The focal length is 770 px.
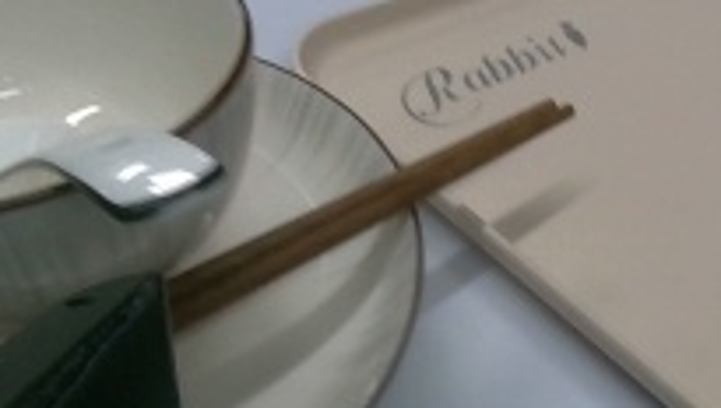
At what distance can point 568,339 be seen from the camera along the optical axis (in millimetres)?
208

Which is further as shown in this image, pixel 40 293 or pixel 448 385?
pixel 448 385

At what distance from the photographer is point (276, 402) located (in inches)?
7.13

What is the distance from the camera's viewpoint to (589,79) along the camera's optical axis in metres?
0.30

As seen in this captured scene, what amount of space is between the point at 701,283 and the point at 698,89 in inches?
4.27

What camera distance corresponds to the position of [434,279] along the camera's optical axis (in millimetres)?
222

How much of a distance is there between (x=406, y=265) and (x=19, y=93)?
113 mm

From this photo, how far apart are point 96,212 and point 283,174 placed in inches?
3.78

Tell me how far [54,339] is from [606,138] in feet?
0.75

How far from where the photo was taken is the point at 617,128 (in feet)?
0.91

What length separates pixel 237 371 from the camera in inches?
7.47

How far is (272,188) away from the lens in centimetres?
23.0

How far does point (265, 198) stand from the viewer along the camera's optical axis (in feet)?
0.75

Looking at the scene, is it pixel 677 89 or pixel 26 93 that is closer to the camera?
pixel 26 93

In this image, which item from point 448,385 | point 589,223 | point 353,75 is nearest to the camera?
point 448,385

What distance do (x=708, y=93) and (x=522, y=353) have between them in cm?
15.9

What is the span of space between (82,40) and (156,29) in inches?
0.88

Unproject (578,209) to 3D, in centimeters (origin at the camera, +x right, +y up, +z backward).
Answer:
(7.1, -0.2, -24.3)

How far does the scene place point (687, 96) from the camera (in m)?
0.29

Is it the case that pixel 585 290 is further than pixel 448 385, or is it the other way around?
pixel 585 290

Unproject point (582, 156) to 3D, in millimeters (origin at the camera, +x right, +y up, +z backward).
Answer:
(78, 17, -264)

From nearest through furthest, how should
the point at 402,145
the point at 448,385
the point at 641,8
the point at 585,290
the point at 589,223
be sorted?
the point at 448,385, the point at 585,290, the point at 589,223, the point at 402,145, the point at 641,8

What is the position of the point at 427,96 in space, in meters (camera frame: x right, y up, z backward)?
(0.026, 0.039, -0.285)
